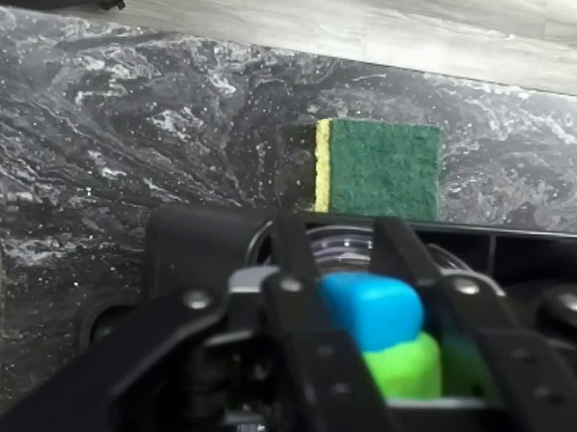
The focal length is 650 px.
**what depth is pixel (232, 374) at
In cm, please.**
Around 12.2 cm.

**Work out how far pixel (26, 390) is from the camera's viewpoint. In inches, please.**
Around 12.3 in.

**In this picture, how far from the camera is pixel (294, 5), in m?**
Around 1.373 m.

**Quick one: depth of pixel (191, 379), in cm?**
Around 11.8 cm.

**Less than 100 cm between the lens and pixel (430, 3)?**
No.

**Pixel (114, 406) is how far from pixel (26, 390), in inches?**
Around 9.8 in.

